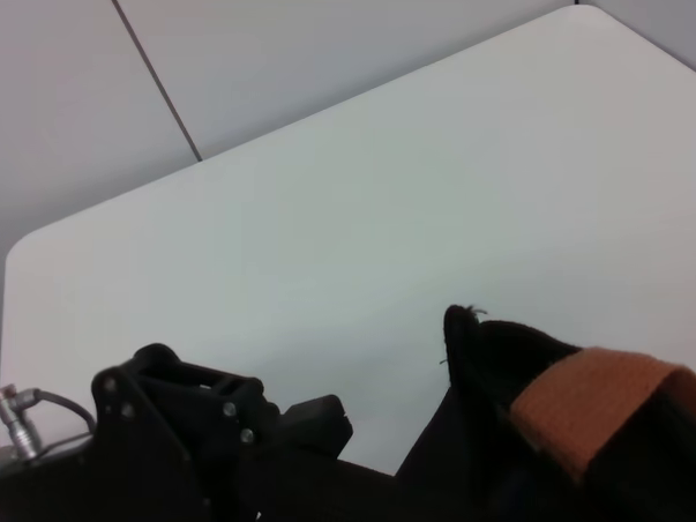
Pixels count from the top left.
between point (373, 216) and point (121, 125) which is further from camera point (121, 125)
Checking: how far is point (373, 216) from point (37, 31) in centimetres? Just the number. 31
Taking point (393, 411) as the reference, how far behind it is point (91, 228) in depth in centimetres? Just the number. 21
What distance is there between point (394, 6) and point (91, 228) in centimetres? Just the number. 34
